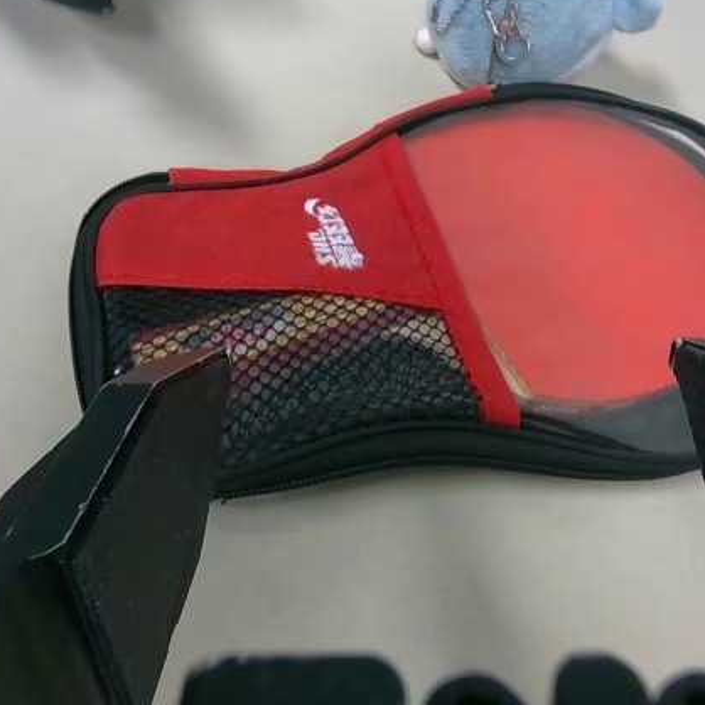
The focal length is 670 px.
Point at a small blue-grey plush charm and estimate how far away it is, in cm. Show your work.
Pixel: (535, 9)
Edge pixels: (425, 13), (658, 0)
Size in the image = √((658 - 425)² + (13 - 0)²) = 233 px
Real size ≈ 9.0 cm
Distance from the camera = focal length × real size / size in the image = 670 × 9.0 / 233 = 25.9 cm
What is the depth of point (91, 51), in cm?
27.9
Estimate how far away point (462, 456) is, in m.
0.174
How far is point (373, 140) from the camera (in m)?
0.233
